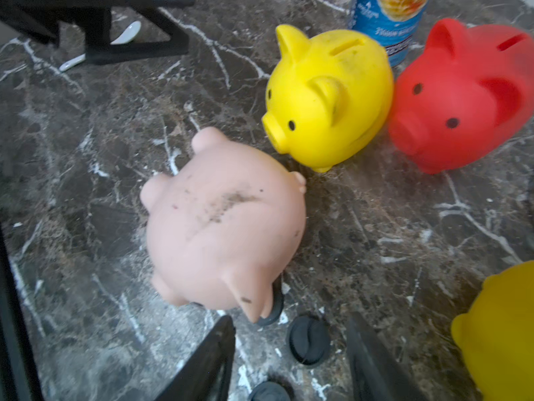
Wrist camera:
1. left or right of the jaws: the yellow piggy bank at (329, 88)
right
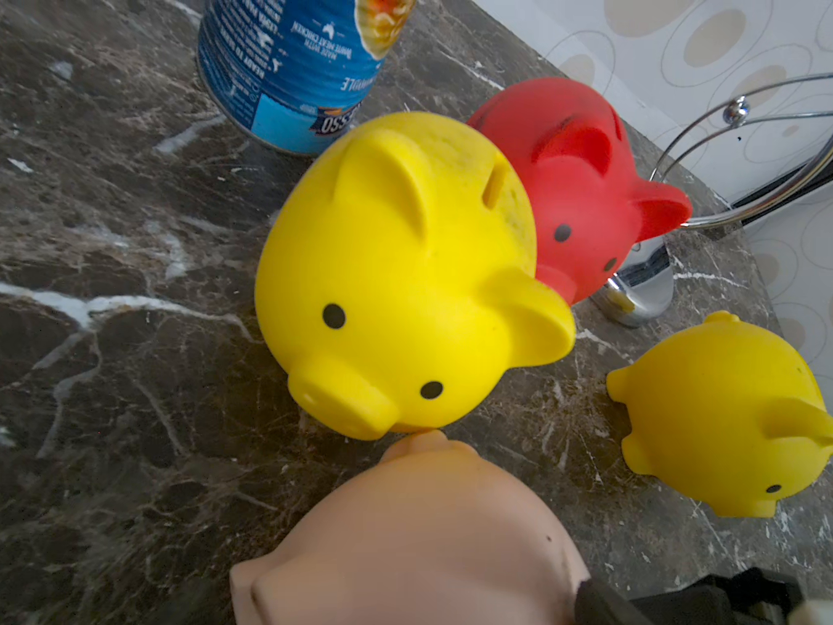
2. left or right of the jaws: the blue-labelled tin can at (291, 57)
left
